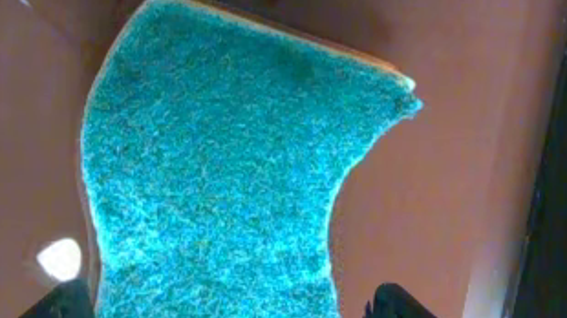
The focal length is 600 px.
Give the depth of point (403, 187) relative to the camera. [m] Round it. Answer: Somewhere near 0.17 metres.
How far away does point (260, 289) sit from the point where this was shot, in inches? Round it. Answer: I'd estimate 6 inches.
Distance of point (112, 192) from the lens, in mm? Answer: It's about 135 millimetres away.
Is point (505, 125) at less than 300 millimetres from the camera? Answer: yes
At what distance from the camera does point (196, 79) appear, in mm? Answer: The depth is 131 millimetres.
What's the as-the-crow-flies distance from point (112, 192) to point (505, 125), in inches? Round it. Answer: About 4 inches apart.
